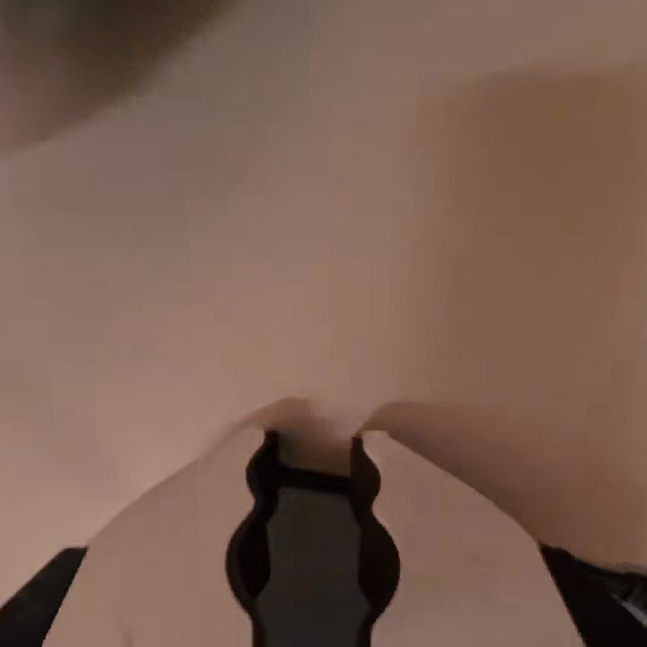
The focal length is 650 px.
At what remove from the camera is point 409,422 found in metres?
0.144

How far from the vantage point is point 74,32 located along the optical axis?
0.518ft

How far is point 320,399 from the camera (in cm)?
14.5

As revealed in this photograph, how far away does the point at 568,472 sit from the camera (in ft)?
0.464

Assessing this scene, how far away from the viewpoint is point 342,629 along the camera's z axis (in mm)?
136

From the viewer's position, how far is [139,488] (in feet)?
0.467

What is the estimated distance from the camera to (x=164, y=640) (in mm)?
71

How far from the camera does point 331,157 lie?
0.153 meters
